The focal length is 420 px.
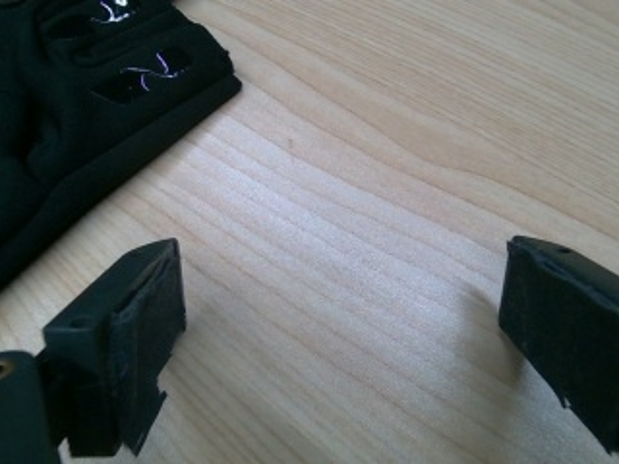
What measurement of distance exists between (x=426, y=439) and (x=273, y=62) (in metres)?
0.126

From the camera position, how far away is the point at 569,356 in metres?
0.069

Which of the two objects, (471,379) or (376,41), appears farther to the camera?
(376,41)

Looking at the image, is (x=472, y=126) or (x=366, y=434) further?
(x=472, y=126)

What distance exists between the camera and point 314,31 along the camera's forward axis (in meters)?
0.158

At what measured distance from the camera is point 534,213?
0.120 metres

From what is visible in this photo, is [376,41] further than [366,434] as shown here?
Yes

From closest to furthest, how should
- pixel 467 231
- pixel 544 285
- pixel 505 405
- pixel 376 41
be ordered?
1. pixel 544 285
2. pixel 505 405
3. pixel 467 231
4. pixel 376 41

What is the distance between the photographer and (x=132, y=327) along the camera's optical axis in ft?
0.212

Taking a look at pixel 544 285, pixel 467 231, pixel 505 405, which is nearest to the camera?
pixel 544 285

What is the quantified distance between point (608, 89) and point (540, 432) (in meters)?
0.118

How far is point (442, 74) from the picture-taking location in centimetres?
14.7

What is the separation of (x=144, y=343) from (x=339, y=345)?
4.7 cm

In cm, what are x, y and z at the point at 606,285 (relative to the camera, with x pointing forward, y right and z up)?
(6.5, 4.6, -0.8)

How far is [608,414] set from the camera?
0.062m

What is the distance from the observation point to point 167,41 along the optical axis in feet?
0.452

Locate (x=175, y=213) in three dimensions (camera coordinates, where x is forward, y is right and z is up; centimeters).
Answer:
(11.8, -3.8, 0.5)

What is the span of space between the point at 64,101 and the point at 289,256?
80 millimetres

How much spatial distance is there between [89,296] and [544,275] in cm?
7.7

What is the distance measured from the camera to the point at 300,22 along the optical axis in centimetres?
16.0

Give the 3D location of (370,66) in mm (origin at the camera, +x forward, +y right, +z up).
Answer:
(149, 22, 59)

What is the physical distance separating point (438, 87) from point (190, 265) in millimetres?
101

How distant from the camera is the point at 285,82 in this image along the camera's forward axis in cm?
14.4
